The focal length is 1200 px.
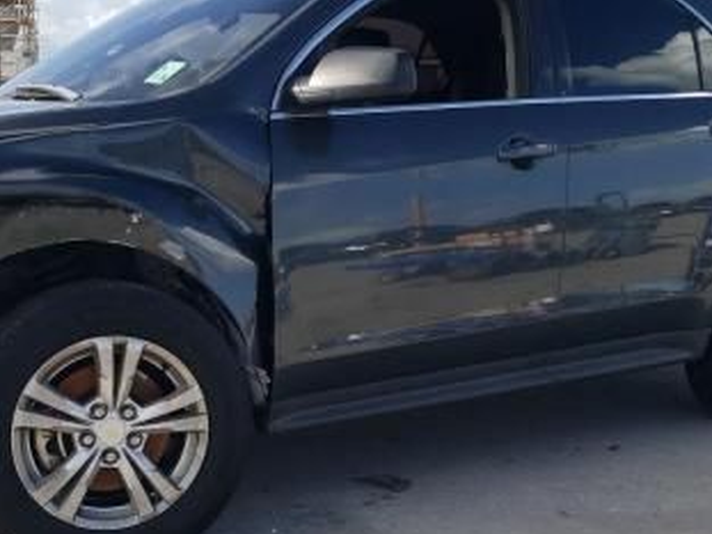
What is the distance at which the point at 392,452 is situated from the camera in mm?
4822

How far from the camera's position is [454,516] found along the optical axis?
13.4 ft

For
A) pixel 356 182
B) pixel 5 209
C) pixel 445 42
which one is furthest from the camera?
pixel 445 42

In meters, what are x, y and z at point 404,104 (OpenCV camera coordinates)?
(0.16, -0.53, 4.05)

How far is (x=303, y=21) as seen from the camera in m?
3.93

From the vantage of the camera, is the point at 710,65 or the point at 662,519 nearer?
the point at 662,519

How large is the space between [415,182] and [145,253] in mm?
964

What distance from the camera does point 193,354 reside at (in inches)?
139

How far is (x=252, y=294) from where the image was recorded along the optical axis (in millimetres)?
3679

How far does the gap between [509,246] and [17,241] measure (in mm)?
1742

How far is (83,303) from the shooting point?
337 centimetres

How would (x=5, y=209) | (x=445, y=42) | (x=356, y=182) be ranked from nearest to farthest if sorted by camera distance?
(x=5, y=209) < (x=356, y=182) < (x=445, y=42)

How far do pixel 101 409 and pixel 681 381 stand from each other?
3636mm

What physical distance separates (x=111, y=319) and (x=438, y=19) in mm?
1825

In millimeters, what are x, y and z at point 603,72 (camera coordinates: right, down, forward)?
(916, -719, 4599)

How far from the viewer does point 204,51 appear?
3935 mm

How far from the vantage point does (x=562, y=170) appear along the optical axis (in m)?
4.37

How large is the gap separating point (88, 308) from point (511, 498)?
1761 millimetres

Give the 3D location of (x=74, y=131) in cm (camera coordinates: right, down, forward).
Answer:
(-80, -38, 343)

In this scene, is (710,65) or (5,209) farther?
(710,65)

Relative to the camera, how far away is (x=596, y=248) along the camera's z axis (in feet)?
14.7

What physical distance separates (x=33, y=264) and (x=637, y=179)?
2.33 m

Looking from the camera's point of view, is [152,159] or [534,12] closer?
[152,159]
